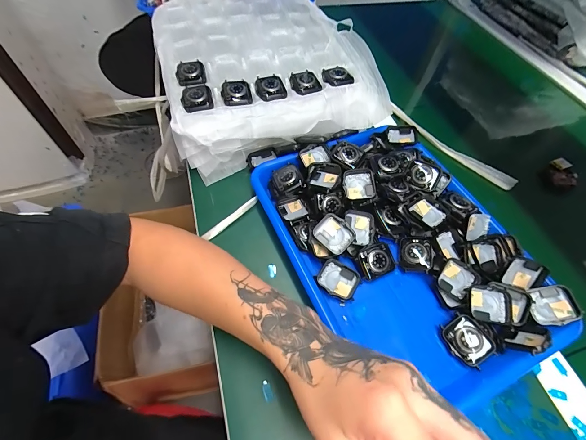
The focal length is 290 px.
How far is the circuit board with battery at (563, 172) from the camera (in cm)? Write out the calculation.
Endpoints: (563, 157), (563, 187)
True span ≈ 4.5 cm
Apparent span = 187 - 157 = 30 px
Depth = focal length * true span / apparent span = 290 * 4.5 / 30 = 43.5 cm
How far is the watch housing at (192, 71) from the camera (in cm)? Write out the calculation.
Endpoints: (175, 73), (205, 73)
True span ≈ 4.3 cm
Apparent span = 205 - 175 = 30 px
Depth = focal length * true span / apparent span = 290 * 4.3 / 30 = 41.6 cm
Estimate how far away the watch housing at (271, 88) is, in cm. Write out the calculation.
Endpoints: (256, 92), (284, 86)
True span ≈ 4.0 cm
Apparent span = sqrt((284 - 256)^2 + (92 - 86)^2) = 29 px
Depth = focal length * true span / apparent span = 290 * 4.0 / 29 = 40.0 cm
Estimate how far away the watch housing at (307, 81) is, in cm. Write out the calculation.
Endpoints: (291, 86), (318, 79)
True span ≈ 4.0 cm
Apparent span = sqrt((318 - 291)^2 + (86 - 79)^2) = 28 px
Depth = focal length * true span / apparent span = 290 * 4.0 / 28 = 41.4 cm
